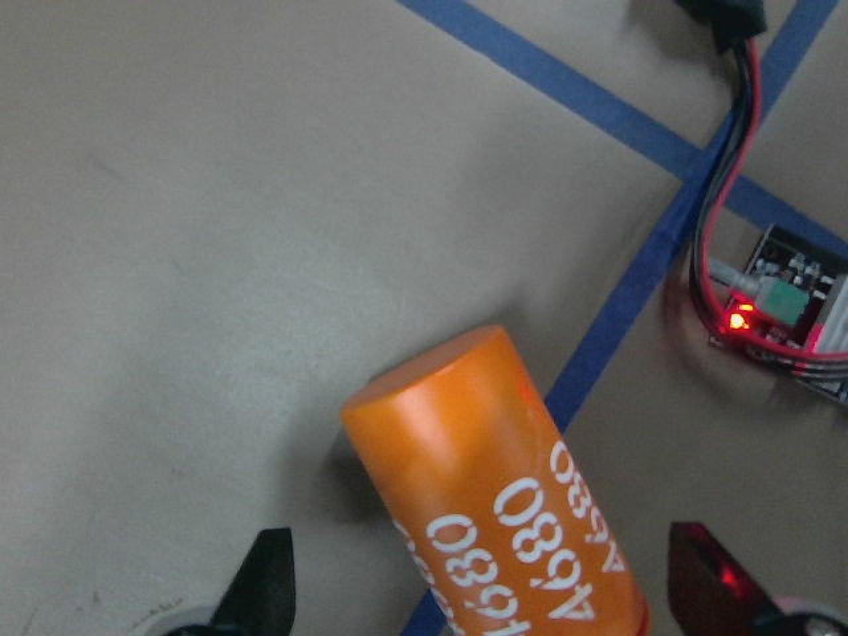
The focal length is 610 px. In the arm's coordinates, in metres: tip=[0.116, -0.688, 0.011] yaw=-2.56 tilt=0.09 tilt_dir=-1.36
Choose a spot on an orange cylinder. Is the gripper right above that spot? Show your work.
Orange cylinder: pixel (455, 436)
Going straight down, the gripper lands at: (475, 540)
Offset right in the image ≈ -0.006 m
Offset up in the image ≈ 0.034 m
Image right, in the arm's axes = (cos(yaw), sin(yaw)) = (cos(-2.56), sin(-2.56)) = (-0.836, -0.549)
Image up, in the arm's axes = (-sin(yaw), cos(yaw)) = (0.549, -0.836)
Move = offset right × image right + offset up × image up = -0.006 × (-0.836, -0.549) + 0.034 × (0.549, -0.836) = (0.024, -0.025) m
New position = tip + move = (0.116, -0.688) + (0.024, -0.025) = (0.140, -0.713) m
Distance to move = √(0.024² + (-0.025)²) = 0.035 m
Lined up (within 0.02 m)? 0.035 ≥ 0.02, so no
